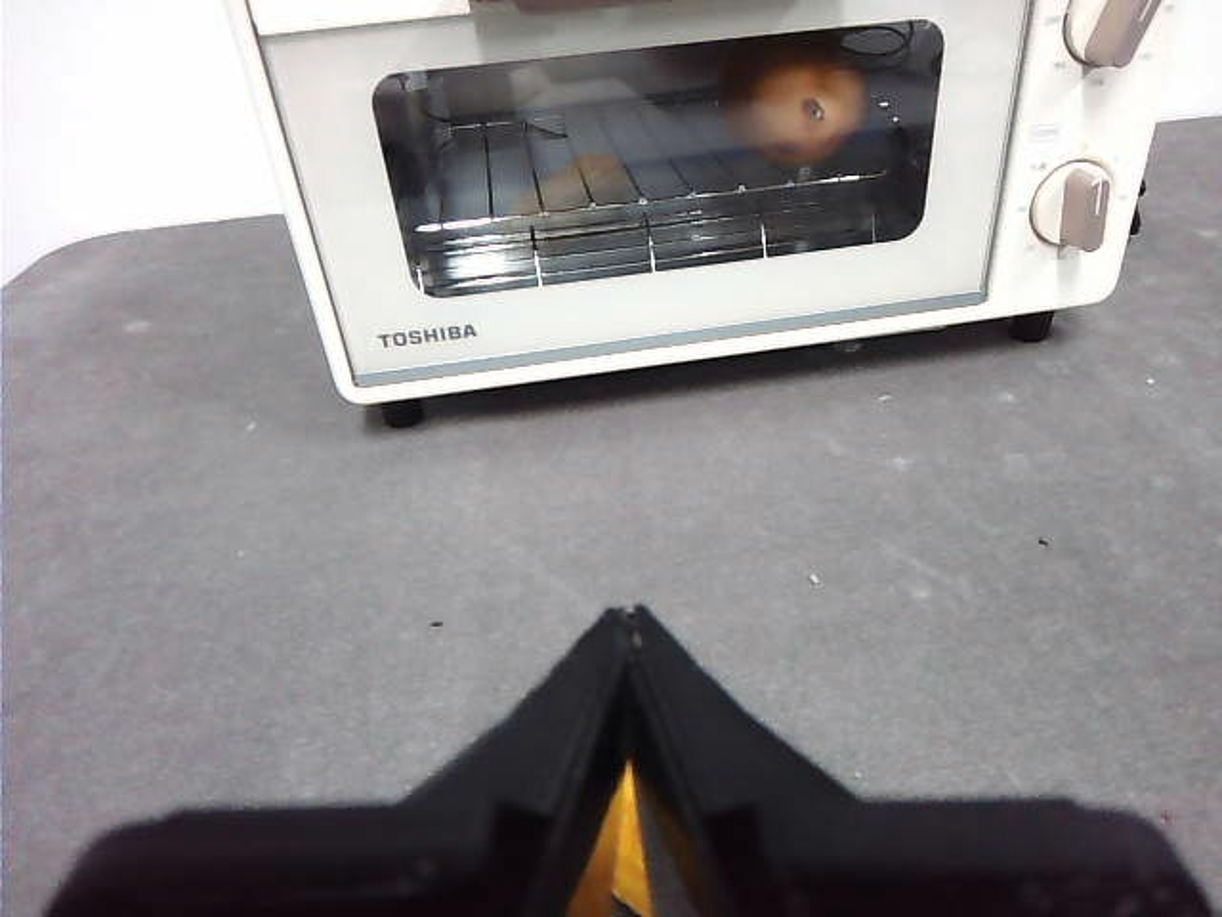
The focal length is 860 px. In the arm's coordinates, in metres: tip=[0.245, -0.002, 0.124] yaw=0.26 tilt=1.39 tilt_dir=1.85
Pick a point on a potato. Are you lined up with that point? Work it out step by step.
Potato: at (802, 106)
Going straight down, the gripper lands: below the image
Error right in the image ≈ 0.071 m
Error up in the image ≈ 0.280 m
Image right, in the arm's axes = (cos(yaw), sin(yaw)) = (cos(0.26), sin(0.26)) = (0.966, 0.257)
Image up, in the arm's axes = (-sin(yaw), cos(yaw)) = (-0.257, 0.966)
Move = error right × image right + error up × image up = 0.071 × (0.966, 0.257) + 0.280 × (-0.257, 0.966) = (-0.003, 0.289) m
New position = tip + move = (0.245, -0.002) + (-0.003, 0.289) = (0.242, 0.287) m
Length of the move = √((-0.003)² + 0.289²) = 0.289 m
Lined up (within 0.02 m)? 0.289 ≥ 0.02, so no
